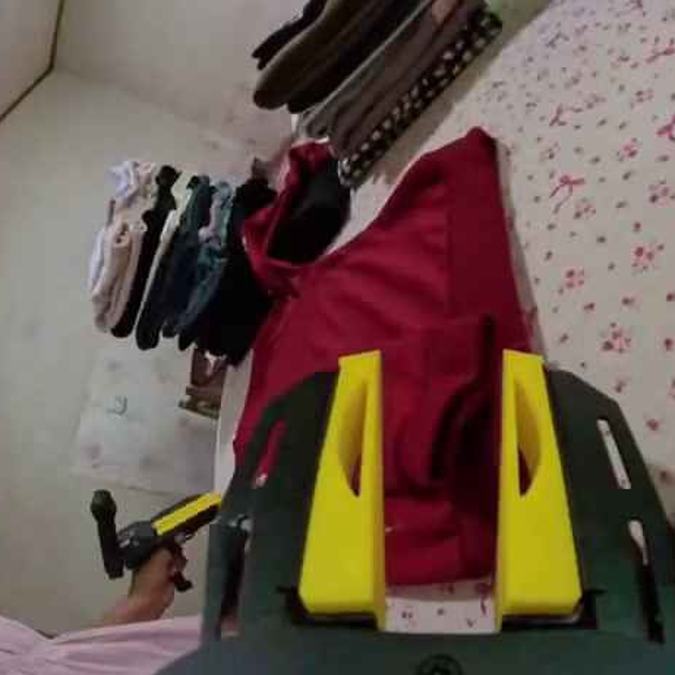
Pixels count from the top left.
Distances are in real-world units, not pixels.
Input: How far is the spot at (533, 97) from the spot at (384, 252)? No need to be exact.
Output: My estimate is 0.27 m.
Input: Please determine how far apart the spot at (315, 567) and the spot at (135, 56) are. No need to be exact.
Output: About 4.18 m, straight-line.
Input: What's the depth to the spot at (135, 56)? No need to be exact.
Output: 2.94 m or so.
Input: Say how far the spot at (434, 160) is from the spot at (230, 435). No need to be exact.
Output: I get 0.87 m.
Input: Pick the farther one: the spot at (315, 567) or the spot at (384, 252).
Output: Looks like the spot at (384, 252).
Input: What's the depth to the spot at (533, 97)? No need to be exact.
Output: Around 0.37 m.
Input: Depth to the spot at (434, 160), please. No need to be exact.
Output: The depth is 0.43 m.
